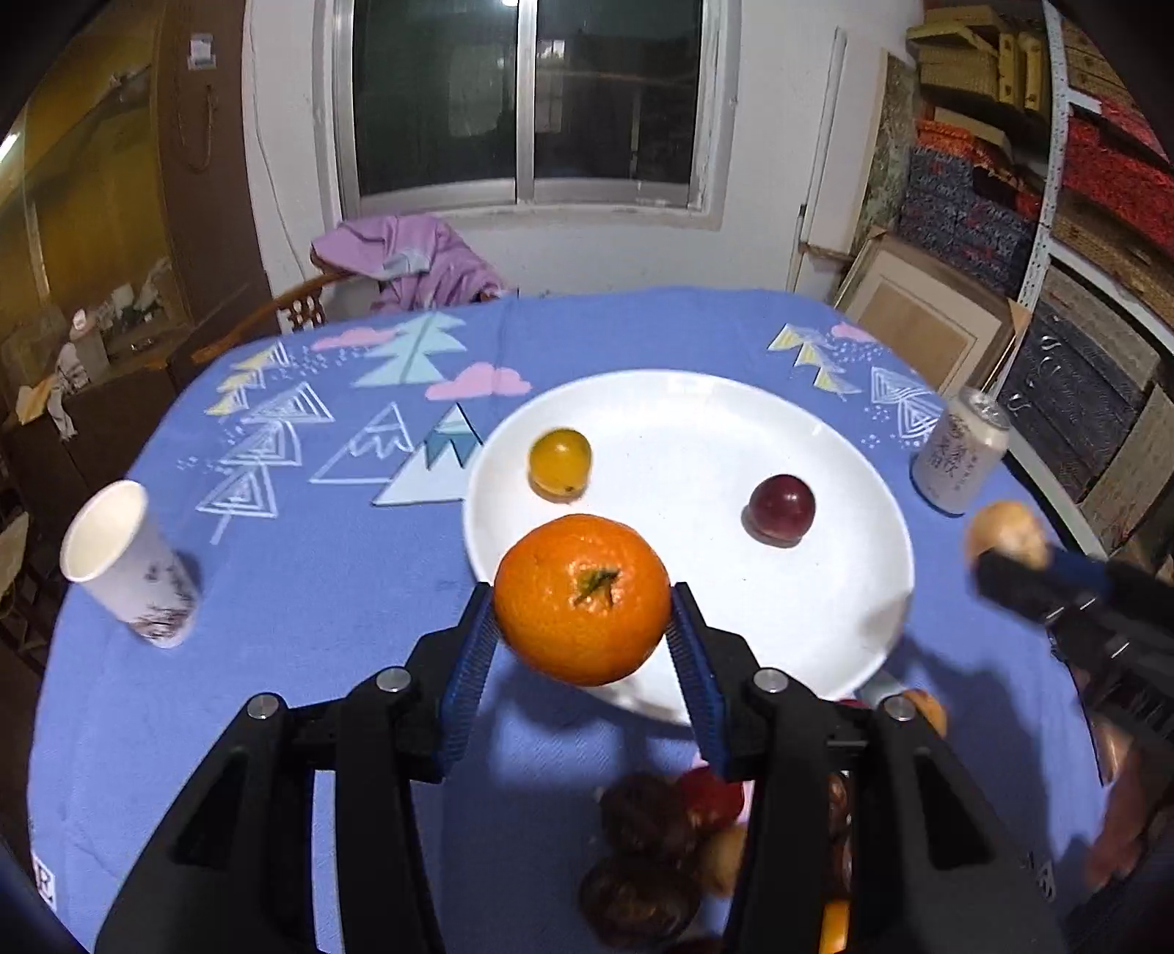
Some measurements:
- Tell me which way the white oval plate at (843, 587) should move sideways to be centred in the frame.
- Left
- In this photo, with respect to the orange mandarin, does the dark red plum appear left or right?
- Right
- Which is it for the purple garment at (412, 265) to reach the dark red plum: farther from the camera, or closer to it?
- Closer
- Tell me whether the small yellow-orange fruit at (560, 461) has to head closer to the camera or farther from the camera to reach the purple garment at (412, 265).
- Farther
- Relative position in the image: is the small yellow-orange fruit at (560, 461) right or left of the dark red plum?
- Left
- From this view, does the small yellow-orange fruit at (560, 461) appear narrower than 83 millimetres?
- Yes
